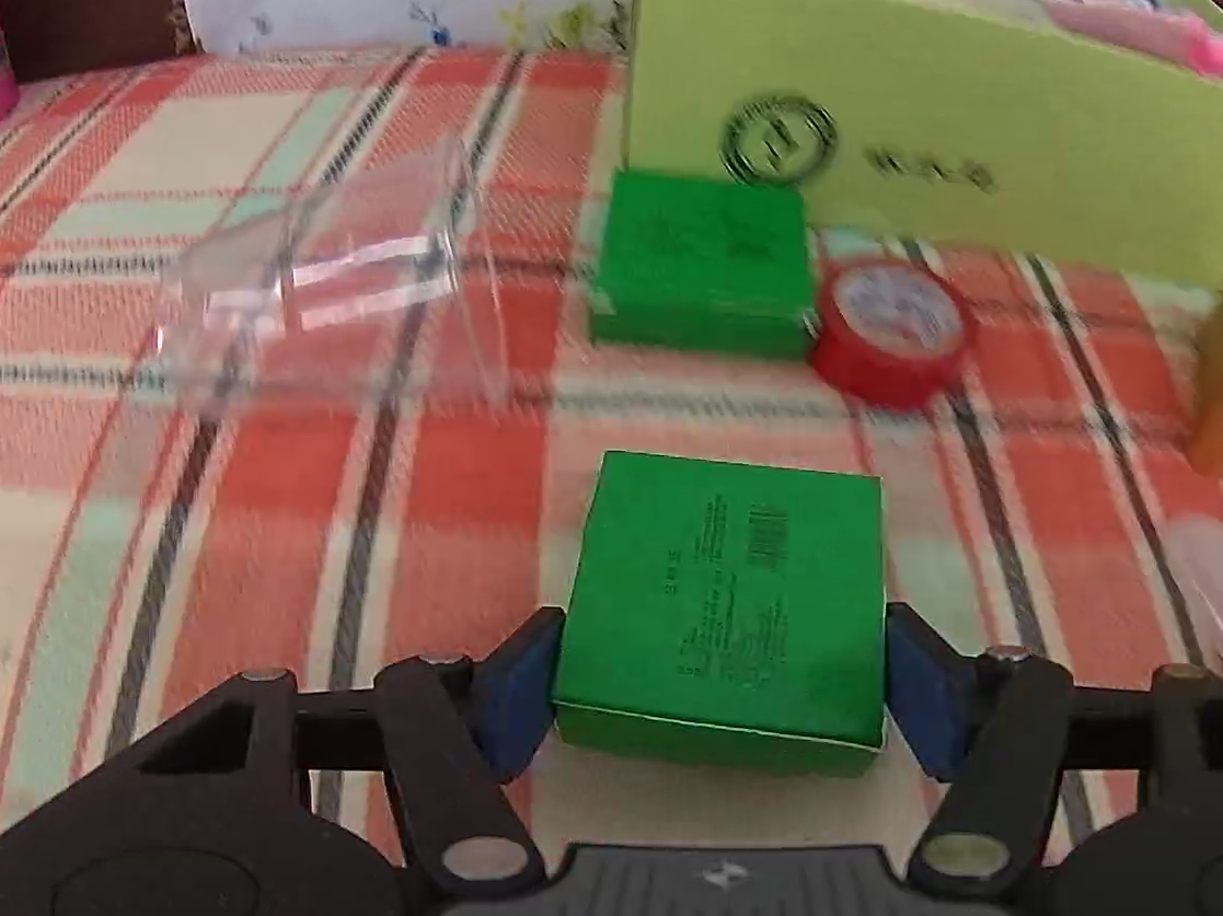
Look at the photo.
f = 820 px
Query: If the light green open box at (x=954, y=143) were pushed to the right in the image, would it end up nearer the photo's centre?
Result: no
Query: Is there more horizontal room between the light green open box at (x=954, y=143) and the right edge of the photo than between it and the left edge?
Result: no
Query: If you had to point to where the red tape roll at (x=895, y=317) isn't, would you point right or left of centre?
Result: left
